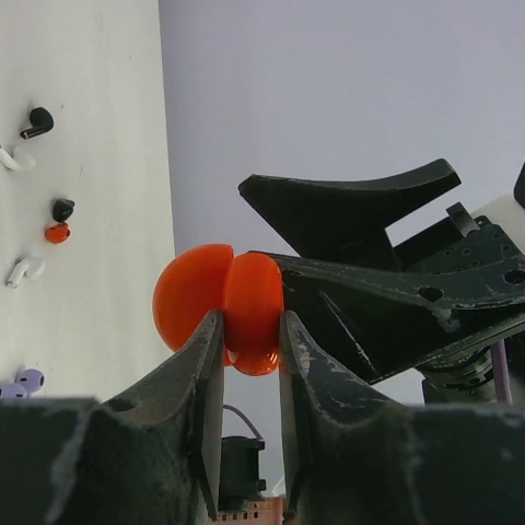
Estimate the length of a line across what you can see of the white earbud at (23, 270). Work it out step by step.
True span ≈ 2.7 cm
Endpoints: (7, 278), (44, 261)
Apparent span = √((44 − 7)² + (278 − 261)²) = 41 px
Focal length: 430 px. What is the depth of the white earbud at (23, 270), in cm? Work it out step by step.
Distance = focal length × true span / apparent span = 430 × 2.7 / 41 = 28.3 cm
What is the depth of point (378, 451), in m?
0.035
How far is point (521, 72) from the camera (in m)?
0.751
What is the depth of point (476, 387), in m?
0.240
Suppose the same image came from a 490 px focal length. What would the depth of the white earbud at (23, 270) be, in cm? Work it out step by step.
Distance = focal length × true span / apparent span = 490 × 2.7 / 41 = 32.3 cm
